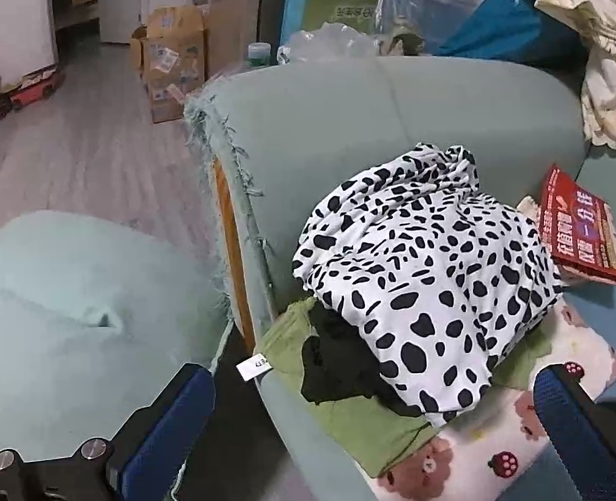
How much distance separates the camera from pixel (547, 281), in millimetres? No need to be exact. Write numbers in words. three hundred millimetres
How much distance separates the camera from pixel (329, 257), in millimetres? No need to be exact. Write numbers in words. three hundred twelve millimetres
How much distance separates the camera from pixel (414, 246), in millimetres? No need to be exact. Write numbers in words. two hundred seventy-three millimetres
How much distance separates the camera from pixel (422, 479), in millimetres? No need to be exact. Write numbers in words. two hundred eighty-four millimetres
How much distance separates the camera from pixel (270, 316), in millimetres? No need to be exact. Write numbers in words. four hundred millimetres
How much distance separates the camera from pixel (74, 171), in millimetres? No need to be exact. Write numbers in words. one thousand three hundred seventy-two millimetres
